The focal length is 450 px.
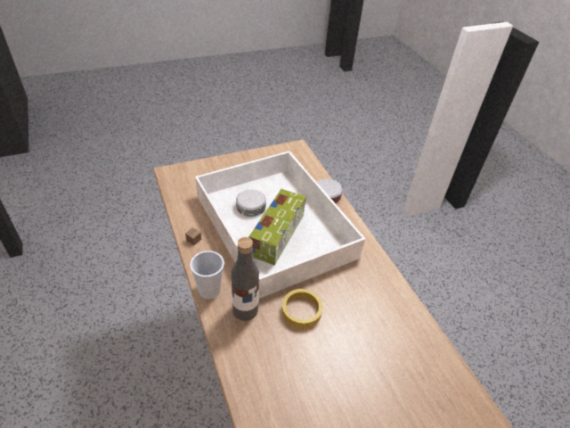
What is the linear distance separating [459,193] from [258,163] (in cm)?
162.9

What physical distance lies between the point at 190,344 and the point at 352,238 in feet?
3.48

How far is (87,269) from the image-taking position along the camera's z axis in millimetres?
2181

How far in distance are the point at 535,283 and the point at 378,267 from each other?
4.991 feet

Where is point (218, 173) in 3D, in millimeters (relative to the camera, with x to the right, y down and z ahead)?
(-189, -116, 1298)

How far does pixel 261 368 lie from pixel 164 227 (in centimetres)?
159.0

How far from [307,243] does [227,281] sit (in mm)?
240

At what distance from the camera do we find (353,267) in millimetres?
1166

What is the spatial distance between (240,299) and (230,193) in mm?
442

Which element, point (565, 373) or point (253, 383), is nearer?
point (253, 383)

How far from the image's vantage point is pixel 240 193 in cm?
128.8

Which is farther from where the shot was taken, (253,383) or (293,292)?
(293,292)

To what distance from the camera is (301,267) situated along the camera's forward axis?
1078 mm

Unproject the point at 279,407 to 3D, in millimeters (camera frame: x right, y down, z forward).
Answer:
(-11, 381, 897)

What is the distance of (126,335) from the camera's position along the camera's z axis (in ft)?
6.37

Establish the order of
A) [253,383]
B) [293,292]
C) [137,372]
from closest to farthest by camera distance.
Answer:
[253,383]
[293,292]
[137,372]

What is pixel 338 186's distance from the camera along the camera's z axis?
1337mm

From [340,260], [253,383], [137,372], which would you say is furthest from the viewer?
[137,372]

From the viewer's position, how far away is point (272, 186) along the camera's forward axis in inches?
53.92

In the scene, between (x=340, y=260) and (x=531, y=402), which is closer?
(x=340, y=260)

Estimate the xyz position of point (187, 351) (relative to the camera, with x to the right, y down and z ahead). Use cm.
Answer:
(-40.9, 57.7, 190.5)

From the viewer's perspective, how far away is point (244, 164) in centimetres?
132.3

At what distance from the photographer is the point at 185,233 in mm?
1178
